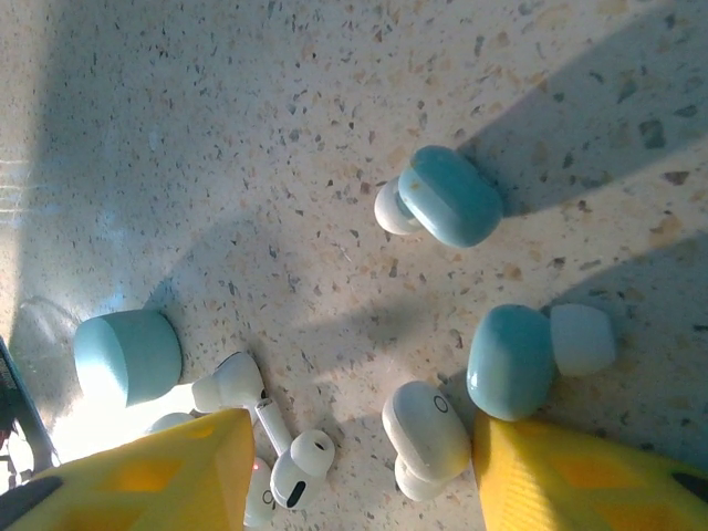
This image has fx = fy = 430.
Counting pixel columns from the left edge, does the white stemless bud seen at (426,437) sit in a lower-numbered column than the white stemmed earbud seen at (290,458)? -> no
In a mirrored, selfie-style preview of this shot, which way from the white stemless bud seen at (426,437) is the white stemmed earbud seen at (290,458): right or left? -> right
